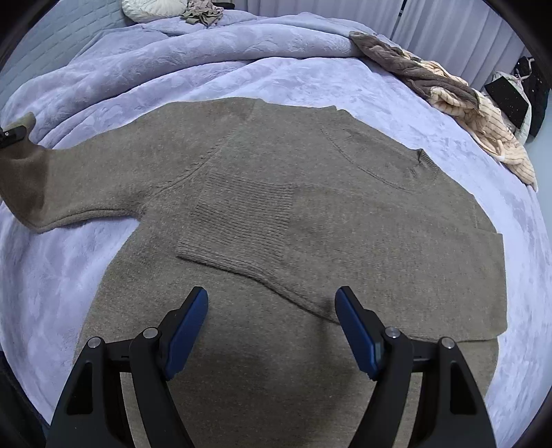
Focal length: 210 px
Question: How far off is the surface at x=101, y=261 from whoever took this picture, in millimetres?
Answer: 140

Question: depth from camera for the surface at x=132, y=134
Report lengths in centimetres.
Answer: 18.8

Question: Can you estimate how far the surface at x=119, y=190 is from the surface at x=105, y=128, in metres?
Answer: 0.161

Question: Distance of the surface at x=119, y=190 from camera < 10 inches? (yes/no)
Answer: yes

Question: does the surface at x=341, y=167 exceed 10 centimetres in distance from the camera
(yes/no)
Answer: yes

